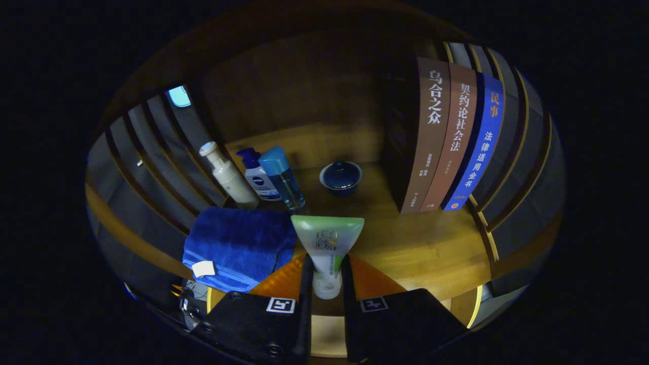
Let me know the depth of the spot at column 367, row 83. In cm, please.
about 23.5 centimetres
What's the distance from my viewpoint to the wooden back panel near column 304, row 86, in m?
about 0.247 metres
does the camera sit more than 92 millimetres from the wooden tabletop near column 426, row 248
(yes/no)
yes
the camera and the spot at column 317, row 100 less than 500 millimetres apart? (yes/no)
yes
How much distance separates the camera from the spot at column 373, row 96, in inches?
about 10.0 inches
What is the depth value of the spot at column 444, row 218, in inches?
about 9.2 inches
